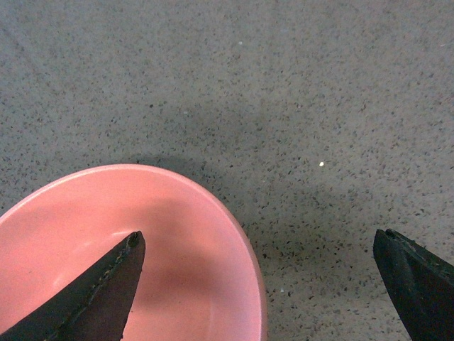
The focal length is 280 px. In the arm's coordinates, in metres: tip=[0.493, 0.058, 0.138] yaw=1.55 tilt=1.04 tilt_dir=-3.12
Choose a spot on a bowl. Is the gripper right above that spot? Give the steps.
Bowl: at (201, 291)
Where the gripper would land: (248, 252)
Offset right in the image: about -0.027 m
Offset up in the image: about -0.010 m
Image right, in the arm's axes = (cos(yaw), sin(yaw)) = (cos(1.55), sin(1.55)) = (0.021, 1.000)
Image up, in the arm's axes = (-sin(yaw), cos(yaw)) = (-1.000, 0.021)
Move = offset right * image right + offset up * image up = -0.027 * (0.021, 1.000) + (-0.010) * (-1.000, 0.021) = (0.009, -0.027) m
Target = tip + move = (0.493, 0.058) + (0.009, -0.027) = (0.502, 0.031) m
Length of the move = sqrt(0.009^2 + (-0.027)^2) = 0.028 m
Lined up (within 0.02 m)? 0.028 >= 0.02, so no
